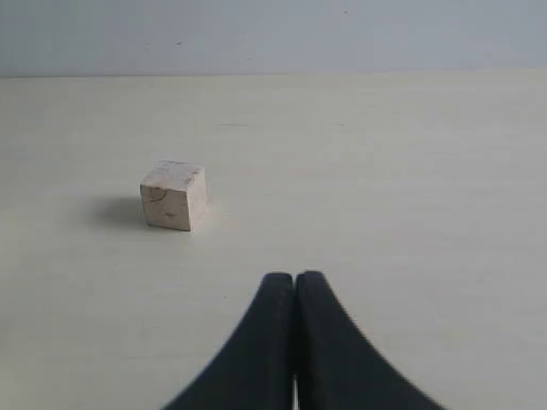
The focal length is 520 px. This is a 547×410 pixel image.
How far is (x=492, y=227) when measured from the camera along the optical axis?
415mm

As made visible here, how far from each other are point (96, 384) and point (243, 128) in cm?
31.0

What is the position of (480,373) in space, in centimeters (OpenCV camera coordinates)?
(12.1, 9.8, 31.1)

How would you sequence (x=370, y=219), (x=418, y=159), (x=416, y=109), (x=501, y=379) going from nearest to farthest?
(x=501, y=379) < (x=370, y=219) < (x=418, y=159) < (x=416, y=109)

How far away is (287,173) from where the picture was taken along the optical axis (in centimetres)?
48.4

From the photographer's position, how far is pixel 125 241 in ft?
1.35

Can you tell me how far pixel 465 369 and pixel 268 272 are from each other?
0.14 meters

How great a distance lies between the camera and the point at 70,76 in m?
0.66

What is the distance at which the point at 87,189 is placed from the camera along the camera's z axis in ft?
1.54

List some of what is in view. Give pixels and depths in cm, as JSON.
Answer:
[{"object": "tiniest pale cube", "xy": [174, 196], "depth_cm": 40.3}]

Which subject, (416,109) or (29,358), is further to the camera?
(416,109)

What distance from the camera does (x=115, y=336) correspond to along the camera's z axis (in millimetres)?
341

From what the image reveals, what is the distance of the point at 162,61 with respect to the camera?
0.65 metres

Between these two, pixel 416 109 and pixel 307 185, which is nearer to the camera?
pixel 307 185

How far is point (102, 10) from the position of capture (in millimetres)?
610

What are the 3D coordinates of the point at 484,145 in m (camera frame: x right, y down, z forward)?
(0.210, -0.059, 0.514)

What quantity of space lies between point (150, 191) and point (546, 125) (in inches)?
16.29

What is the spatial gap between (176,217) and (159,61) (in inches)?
12.21
